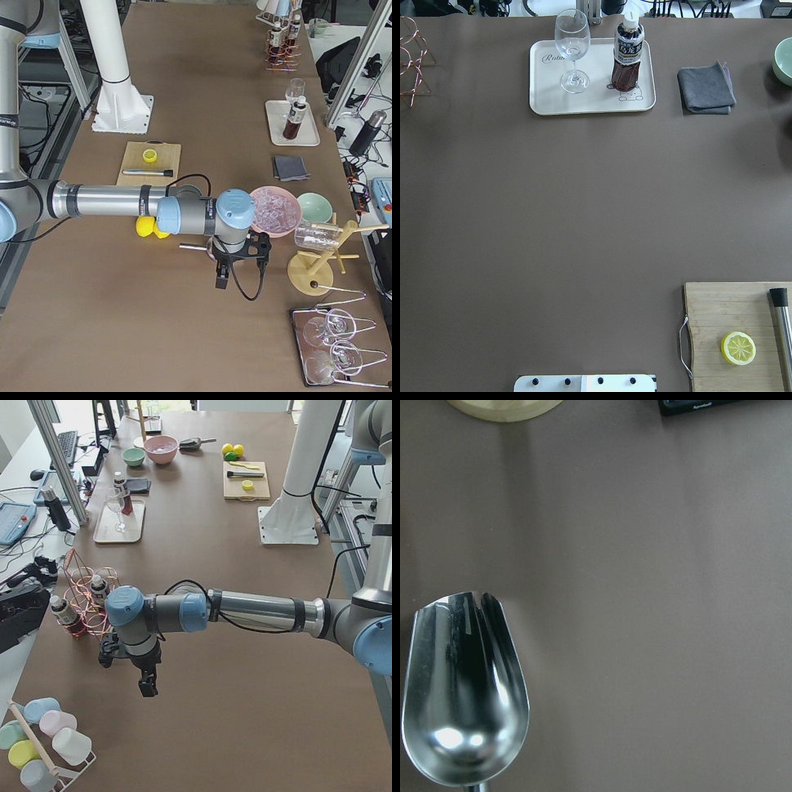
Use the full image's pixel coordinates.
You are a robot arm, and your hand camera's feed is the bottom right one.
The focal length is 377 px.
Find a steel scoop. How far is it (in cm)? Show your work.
Position in the image: (463, 694)
Endpoints: (404, 687), (527, 695)
Apparent span = √((527 − 404)² + (695 − 687)²) = 123 px
Actual span ≈ 9.5 cm
Distance from the camera = focal length × actual span ÷ apparent span = 377 × 9.5 ÷ 123 = 29.1 cm
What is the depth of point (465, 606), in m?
0.315
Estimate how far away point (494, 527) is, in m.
0.325
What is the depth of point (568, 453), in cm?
32.7
